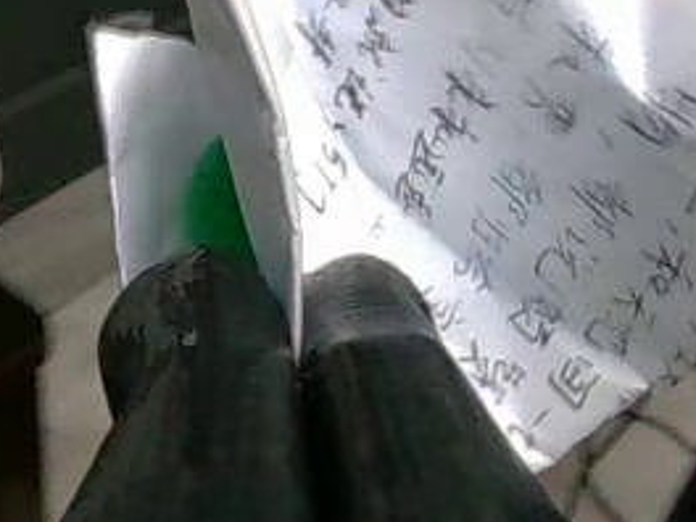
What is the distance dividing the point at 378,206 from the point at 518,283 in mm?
17

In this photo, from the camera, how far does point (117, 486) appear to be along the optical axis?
0.208ft

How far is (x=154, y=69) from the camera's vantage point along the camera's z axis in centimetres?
11.4

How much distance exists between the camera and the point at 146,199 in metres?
0.12

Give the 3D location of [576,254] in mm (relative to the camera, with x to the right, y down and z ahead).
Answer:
(22, -1, 110)

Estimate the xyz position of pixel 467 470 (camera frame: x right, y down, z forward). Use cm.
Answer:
(0.7, 1.3, 6.7)

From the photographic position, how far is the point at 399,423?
7.0cm

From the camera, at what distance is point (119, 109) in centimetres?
11.3

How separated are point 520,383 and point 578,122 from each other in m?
0.03

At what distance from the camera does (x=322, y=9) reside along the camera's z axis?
0.352 feet

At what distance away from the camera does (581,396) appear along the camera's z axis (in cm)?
11.7

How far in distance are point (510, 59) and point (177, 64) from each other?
0.118 ft

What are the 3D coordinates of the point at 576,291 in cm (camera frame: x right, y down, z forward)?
(2.3, 0.3, 11.2)

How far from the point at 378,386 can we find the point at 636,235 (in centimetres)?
4.2

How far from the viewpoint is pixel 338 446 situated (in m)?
0.07

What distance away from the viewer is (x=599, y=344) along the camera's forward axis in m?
0.12

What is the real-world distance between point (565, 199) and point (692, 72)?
1.8 cm
